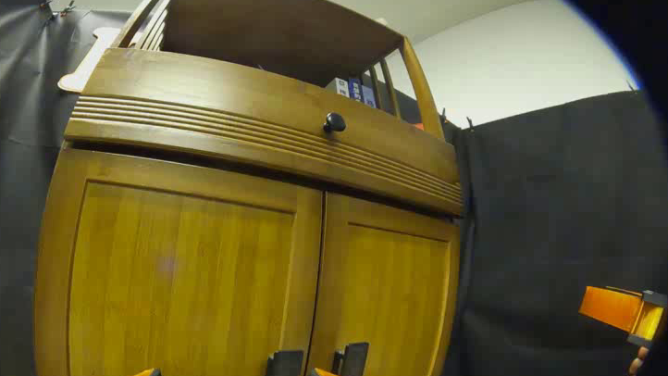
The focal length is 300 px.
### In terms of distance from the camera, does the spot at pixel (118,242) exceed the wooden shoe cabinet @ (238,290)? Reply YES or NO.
NO

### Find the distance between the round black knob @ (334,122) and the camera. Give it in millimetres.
Approximately 327 mm.

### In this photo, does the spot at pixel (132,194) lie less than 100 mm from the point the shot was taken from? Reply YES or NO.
NO

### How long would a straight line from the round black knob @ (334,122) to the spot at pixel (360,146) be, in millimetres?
53 mm

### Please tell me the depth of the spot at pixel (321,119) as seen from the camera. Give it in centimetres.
Close to 34.2 cm.

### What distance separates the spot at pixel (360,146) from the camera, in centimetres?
36.1 cm.

